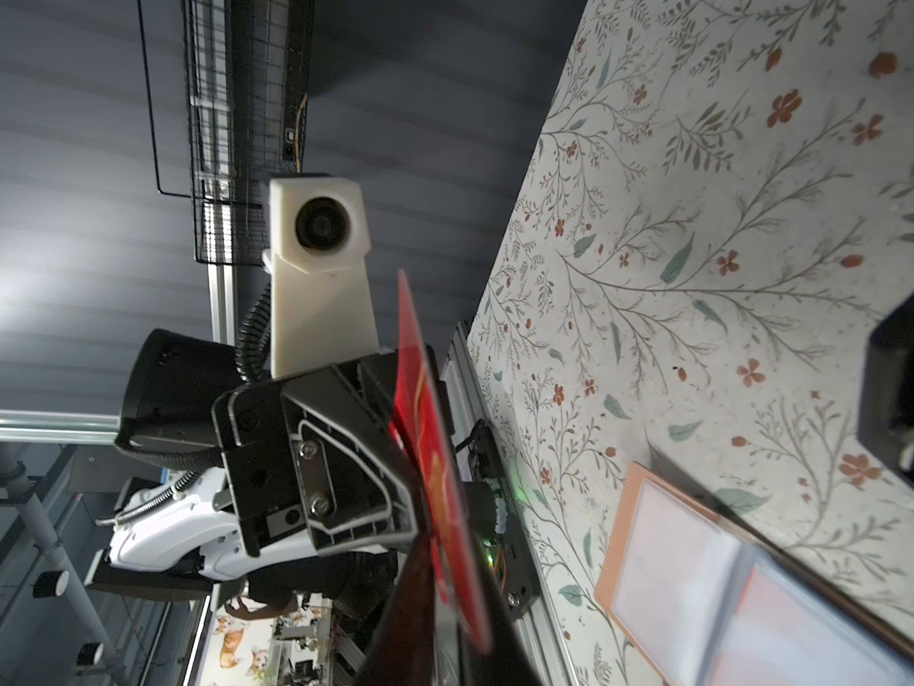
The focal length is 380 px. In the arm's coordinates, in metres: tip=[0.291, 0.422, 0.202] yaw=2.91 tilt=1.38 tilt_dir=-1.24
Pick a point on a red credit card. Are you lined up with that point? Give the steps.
Red credit card: pixel (426, 415)
Going straight down, the gripper lands at: (893, 554)
Error right in the image ≈ 0.023 m, after correcting for the viewing angle (in raw pixels, the point is left of the landing spot)
Error up in the image ≈ 0.025 m
Image right, in the arm's axes = (cos(yaw), sin(yaw)) = (cos(2.91), sin(2.91)) = (-0.973, 0.230)
Image up, in the arm's axes = (-sin(yaw), cos(yaw)) = (-0.230, -0.973)
Move = error right * image right + error up * image up = 0.023 * (-0.973, 0.230) + 0.025 * (-0.230, -0.973) = (-0.028, -0.019) m
Target = tip + move = (0.291, 0.422) + (-0.028, -0.019) = (0.263, 0.403) m
Length of the move = sqrt((-0.028)^2 + (-0.019)^2) = 0.034 m
Lined up (within 0.02 m)? 0.034 >= 0.02, so no
